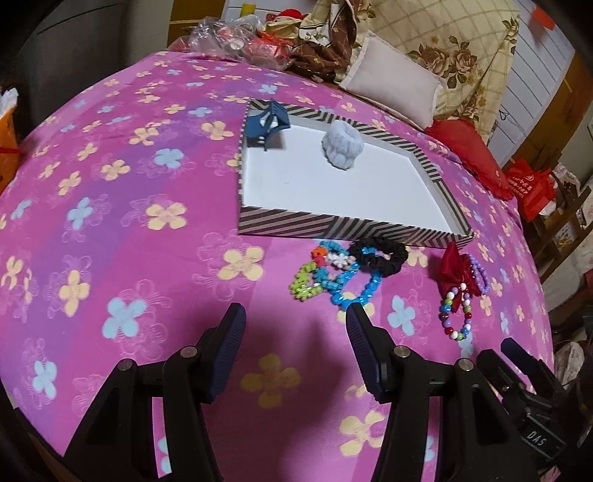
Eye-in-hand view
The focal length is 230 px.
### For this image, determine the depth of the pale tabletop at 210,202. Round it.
I don't see the pale tabletop anywhere in the frame.

### What is the distance between the camera and the bedspread at 111,207? Round it.
~17 cm.

### How far away does point 300,60 sit from the point where this was shot? Round it.
~63 cm.

### how far away is point 155,103 from the camera in this shot
Round it.
~29 cm.

